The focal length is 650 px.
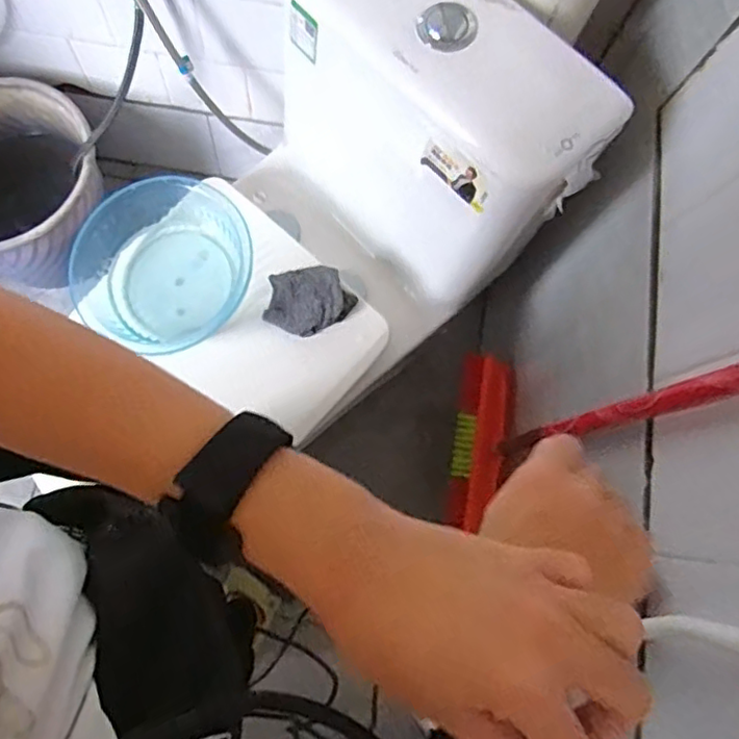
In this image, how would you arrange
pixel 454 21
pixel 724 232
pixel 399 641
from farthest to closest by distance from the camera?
1. pixel 454 21
2. pixel 724 232
3. pixel 399 641

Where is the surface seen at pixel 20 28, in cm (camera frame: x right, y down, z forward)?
(-58.5, -57.0, 98.3)

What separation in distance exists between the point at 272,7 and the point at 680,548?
83.6 cm

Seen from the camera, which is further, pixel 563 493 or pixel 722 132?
pixel 722 132

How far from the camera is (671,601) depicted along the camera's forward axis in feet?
1.770

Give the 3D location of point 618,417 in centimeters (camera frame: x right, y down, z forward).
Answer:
(22.9, 4.2, 64.0)

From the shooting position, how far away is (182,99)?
3.716 ft

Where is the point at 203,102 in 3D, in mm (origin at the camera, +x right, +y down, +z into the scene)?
(-308, -495, 1134)

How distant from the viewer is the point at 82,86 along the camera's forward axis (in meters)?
1.133

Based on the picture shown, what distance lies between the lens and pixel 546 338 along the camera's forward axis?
3.148 feet

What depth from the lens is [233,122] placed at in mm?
1190

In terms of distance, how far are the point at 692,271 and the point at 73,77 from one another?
1.069m

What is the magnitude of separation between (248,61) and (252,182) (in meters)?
0.226

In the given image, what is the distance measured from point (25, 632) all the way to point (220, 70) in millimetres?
966

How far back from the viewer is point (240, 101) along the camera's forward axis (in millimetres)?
1121

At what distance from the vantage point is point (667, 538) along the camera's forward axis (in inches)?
23.03

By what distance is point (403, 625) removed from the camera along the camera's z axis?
0.232 metres

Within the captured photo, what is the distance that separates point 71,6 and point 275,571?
1027mm

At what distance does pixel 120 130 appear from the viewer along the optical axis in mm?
1275

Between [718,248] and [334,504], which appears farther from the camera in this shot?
[718,248]

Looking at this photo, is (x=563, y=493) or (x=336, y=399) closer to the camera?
(x=563, y=493)

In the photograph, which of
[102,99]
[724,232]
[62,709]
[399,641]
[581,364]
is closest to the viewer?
[399,641]

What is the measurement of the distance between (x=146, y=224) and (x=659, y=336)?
0.639 m
